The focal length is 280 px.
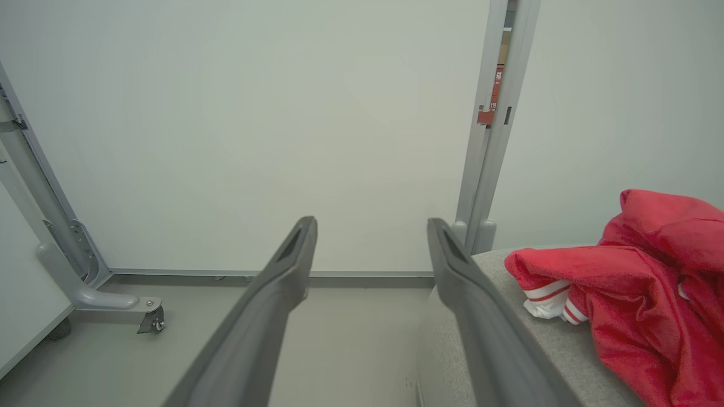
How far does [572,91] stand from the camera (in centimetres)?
52.4

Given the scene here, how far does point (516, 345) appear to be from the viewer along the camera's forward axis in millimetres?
60

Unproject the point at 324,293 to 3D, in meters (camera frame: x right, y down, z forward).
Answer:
(-0.111, 0.204, 0.822)

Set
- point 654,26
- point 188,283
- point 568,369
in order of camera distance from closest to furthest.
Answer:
point 568,369
point 654,26
point 188,283

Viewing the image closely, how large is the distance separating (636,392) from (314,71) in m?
0.616

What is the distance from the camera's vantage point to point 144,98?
561 millimetres

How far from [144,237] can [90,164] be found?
214mm

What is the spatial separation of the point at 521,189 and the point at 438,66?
13.07 inches

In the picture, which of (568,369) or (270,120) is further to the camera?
(270,120)

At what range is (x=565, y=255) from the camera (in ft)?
0.831

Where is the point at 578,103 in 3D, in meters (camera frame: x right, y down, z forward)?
(0.430, -0.240, 0.535)

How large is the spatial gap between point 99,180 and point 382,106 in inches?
27.73

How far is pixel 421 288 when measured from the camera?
82.9cm

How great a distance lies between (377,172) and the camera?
2.057 ft

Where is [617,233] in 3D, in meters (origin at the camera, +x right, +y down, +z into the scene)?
(0.257, 0.009, 0.269)

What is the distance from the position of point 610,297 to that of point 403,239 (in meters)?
0.501

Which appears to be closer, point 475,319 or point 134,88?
point 475,319

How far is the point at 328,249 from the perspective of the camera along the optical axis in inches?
28.86

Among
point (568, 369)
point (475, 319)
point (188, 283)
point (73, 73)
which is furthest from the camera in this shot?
point (188, 283)

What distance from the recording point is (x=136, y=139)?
60.6cm

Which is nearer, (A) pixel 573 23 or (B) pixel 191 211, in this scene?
(A) pixel 573 23

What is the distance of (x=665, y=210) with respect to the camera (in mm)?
234

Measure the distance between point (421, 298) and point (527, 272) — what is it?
1.773 feet
